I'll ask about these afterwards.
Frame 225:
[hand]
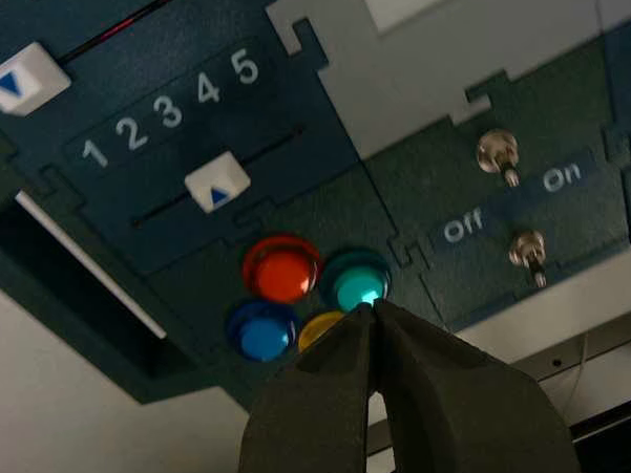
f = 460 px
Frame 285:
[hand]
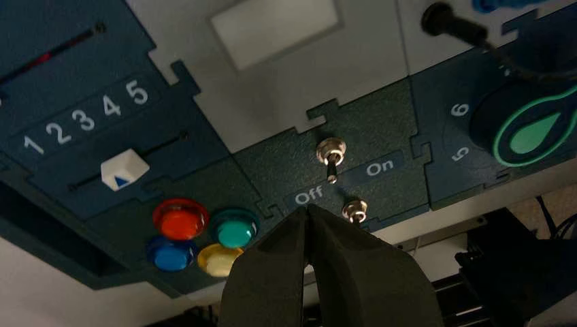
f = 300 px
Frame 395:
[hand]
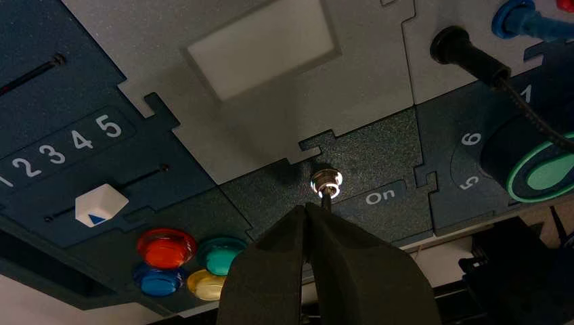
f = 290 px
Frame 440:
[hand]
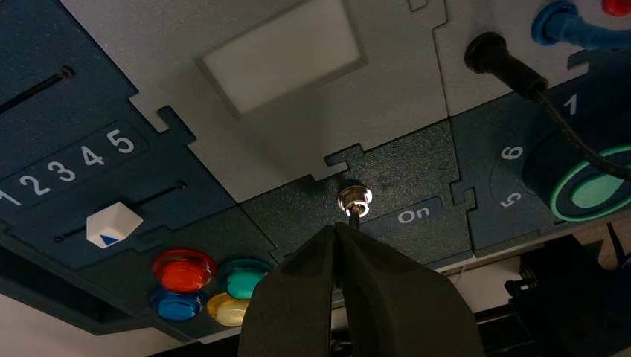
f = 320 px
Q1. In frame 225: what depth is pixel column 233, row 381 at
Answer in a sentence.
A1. The distance between the lens and pixel column 233, row 381 is 8.7in.

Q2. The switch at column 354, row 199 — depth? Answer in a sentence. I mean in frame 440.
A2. The switch at column 354, row 199 is at a depth of 5.8in.

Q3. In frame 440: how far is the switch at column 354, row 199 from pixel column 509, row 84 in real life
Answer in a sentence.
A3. The direct distance between pixel column 509, row 84 and the switch at column 354, row 199 works out to 3.0in.

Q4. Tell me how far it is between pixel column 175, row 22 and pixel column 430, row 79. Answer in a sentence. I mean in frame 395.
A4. The direct distance between pixel column 175, row 22 and pixel column 430, row 79 works out to 3.9in.

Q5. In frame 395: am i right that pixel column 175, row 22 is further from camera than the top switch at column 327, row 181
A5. no

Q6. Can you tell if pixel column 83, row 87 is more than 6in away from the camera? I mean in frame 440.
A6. no

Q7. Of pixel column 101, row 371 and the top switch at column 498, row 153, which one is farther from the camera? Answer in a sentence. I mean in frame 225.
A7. As for the top switch at column 498, row 153 and pixel column 101, row 371, the farther away is pixel column 101, row 371.

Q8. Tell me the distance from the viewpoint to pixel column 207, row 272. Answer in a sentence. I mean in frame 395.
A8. The camera is separated from pixel column 207, row 272 by 7.4in.

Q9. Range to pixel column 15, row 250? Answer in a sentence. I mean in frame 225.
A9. The depth of pixel column 15, row 250 is 7.0in.

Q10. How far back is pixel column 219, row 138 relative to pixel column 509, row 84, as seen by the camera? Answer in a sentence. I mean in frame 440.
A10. Compared with pixel column 509, row 84, pixel column 219, row 138 is farther from the lens by 1.2in.

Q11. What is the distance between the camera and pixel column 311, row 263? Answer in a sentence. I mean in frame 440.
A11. Pixel column 311, row 263 has a depth from the camera of 3.8in.

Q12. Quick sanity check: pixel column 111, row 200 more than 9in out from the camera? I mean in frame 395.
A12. no

